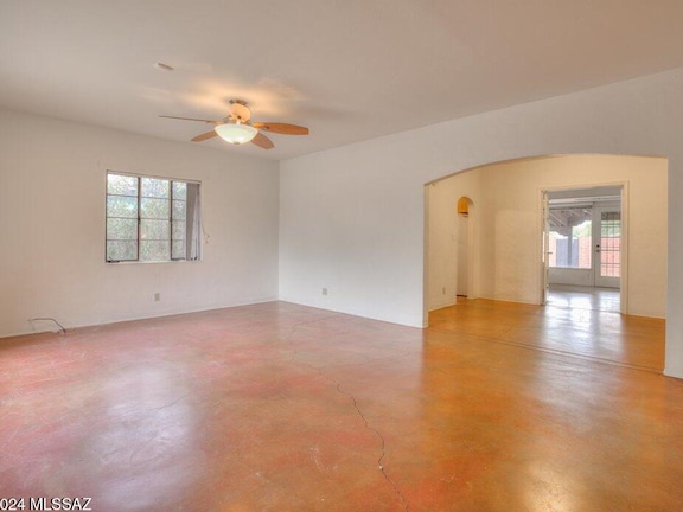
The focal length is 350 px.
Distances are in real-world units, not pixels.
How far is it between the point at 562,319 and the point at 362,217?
3649mm

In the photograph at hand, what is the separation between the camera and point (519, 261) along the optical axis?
7.21 metres

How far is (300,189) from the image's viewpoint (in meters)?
6.95

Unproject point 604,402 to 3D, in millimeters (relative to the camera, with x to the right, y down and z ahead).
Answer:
(2097, 1164, 2773)

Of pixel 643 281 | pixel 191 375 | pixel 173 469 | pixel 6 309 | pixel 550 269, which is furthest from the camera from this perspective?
pixel 550 269

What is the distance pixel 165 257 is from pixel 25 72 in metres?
3.11

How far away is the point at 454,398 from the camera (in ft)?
9.39

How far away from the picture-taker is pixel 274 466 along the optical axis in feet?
6.72

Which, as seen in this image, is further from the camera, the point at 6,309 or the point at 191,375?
the point at 6,309

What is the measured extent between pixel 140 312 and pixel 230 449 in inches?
172

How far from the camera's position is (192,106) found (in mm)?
4268

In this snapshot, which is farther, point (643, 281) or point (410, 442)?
point (643, 281)

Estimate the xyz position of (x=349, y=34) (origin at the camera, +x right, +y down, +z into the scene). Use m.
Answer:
(0.06, -1.73, 2.71)

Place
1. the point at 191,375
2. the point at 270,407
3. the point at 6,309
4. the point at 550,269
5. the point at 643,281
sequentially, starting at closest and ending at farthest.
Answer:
the point at 270,407
the point at 191,375
the point at 6,309
the point at 643,281
the point at 550,269

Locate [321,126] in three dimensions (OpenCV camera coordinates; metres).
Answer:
(-0.27, -1.85, 4.98)

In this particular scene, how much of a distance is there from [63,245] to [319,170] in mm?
4037

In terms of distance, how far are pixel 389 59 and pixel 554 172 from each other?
17.3 feet

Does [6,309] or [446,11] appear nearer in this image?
[446,11]

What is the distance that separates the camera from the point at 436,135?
4800 mm

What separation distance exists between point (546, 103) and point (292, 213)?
15.6 ft

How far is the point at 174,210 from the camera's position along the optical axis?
20.1 ft

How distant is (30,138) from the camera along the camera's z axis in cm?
474

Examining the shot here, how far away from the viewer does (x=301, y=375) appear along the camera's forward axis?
3390 mm
